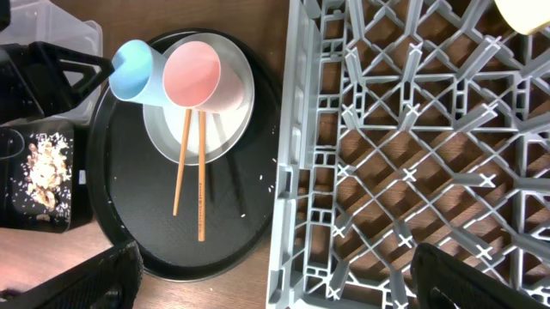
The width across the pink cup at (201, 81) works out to 89mm.
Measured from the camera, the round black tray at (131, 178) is 450mm away.
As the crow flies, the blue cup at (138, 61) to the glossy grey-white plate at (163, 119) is 91mm.
